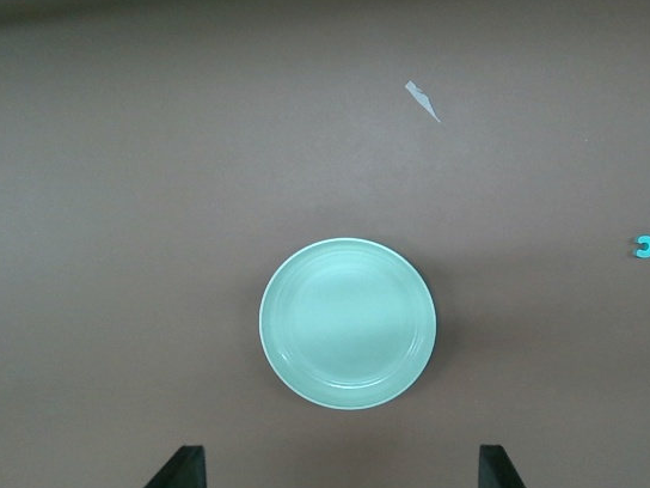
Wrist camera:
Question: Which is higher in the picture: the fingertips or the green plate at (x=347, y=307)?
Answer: The green plate at (x=347, y=307) is higher in the picture.

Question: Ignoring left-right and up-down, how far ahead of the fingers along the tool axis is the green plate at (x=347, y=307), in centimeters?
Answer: 37.0 cm in the pointing direction.

